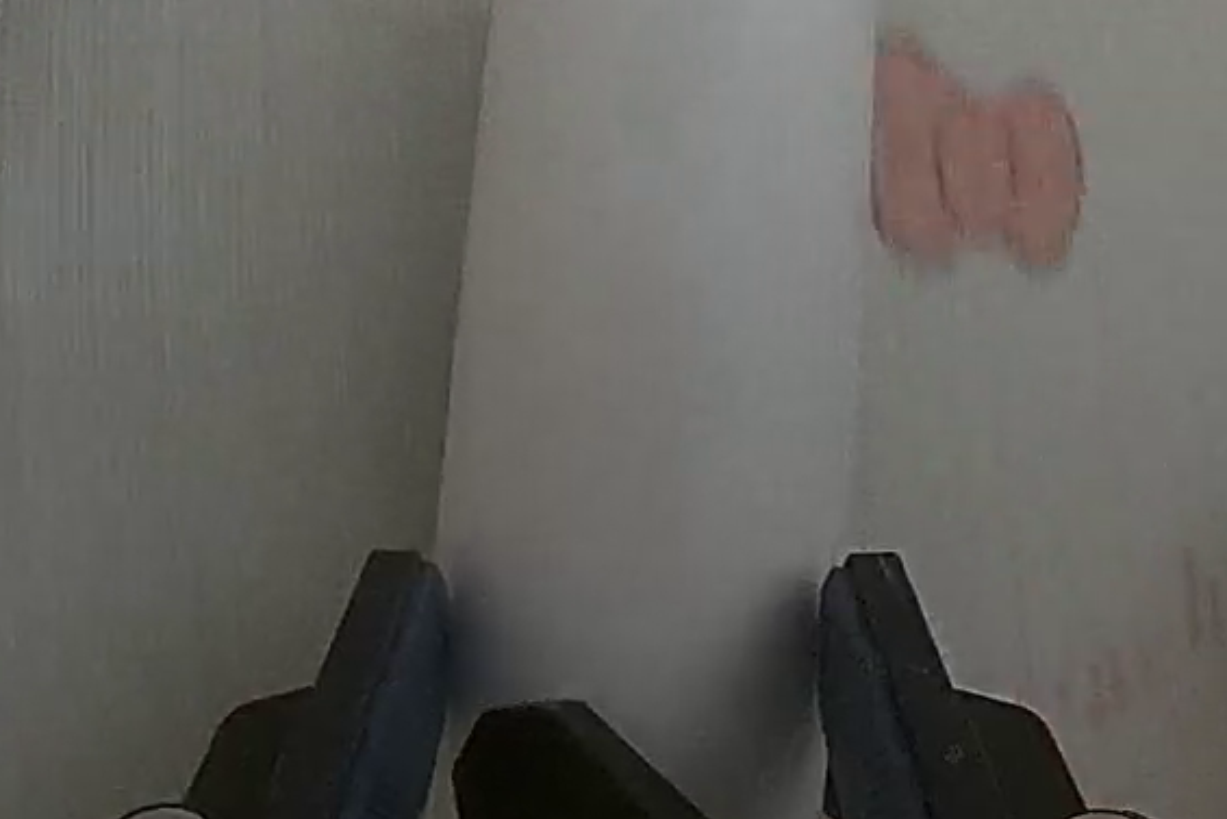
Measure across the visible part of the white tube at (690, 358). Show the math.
Physical size: about 4.0 cm
Endpoints: (455, 337), (861, 374)
Apparent size = sqrt((861 - 455)^2 + (374 - 337)^2) = 408 px
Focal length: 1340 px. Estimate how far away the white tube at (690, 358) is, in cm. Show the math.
Depth = focal length * physical size / apparent size = 1340 * 4.0 / 408 = 13.1 cm
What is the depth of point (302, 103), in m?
0.15
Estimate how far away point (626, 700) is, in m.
0.12
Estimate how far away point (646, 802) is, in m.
0.10
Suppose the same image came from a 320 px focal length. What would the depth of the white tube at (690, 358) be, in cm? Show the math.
Depth = focal length * physical size / apparent size = 320 * 4.0 / 408 = 3.1 cm
